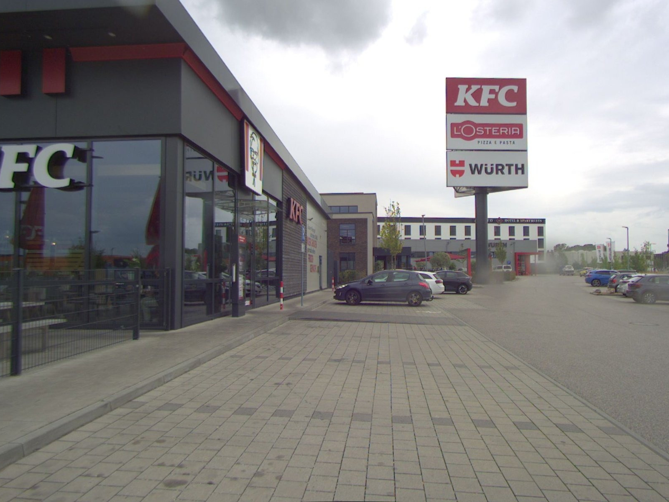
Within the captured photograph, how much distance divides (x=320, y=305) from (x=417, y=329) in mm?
6532

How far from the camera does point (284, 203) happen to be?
730 inches

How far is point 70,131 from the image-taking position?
9330mm

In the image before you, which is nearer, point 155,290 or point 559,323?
point 155,290

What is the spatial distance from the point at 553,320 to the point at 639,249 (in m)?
59.2

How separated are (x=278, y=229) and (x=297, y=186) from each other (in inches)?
178

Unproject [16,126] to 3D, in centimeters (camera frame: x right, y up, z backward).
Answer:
(-699, 263, -945)

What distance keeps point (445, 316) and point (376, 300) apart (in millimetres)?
5937

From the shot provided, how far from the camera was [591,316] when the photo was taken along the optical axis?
1297cm

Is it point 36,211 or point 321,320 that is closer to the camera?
point 321,320

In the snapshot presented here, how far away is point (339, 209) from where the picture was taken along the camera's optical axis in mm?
42722

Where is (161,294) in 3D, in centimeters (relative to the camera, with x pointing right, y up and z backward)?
(-365, -89, -890)

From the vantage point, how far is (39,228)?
45.9ft

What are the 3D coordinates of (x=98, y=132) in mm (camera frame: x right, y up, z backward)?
(-5152, 2494, -9308)

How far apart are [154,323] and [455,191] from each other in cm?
4116

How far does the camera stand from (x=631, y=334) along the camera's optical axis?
9.33 meters

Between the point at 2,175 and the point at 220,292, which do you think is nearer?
the point at 2,175

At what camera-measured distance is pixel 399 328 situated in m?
10.00

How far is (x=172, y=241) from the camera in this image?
358 inches

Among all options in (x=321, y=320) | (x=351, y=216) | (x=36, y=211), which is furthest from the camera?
(x=351, y=216)

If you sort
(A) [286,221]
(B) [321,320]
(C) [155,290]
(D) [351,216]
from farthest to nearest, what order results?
(D) [351,216], (A) [286,221], (B) [321,320], (C) [155,290]

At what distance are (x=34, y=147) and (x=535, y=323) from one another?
502 inches

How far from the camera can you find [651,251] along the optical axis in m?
56.5
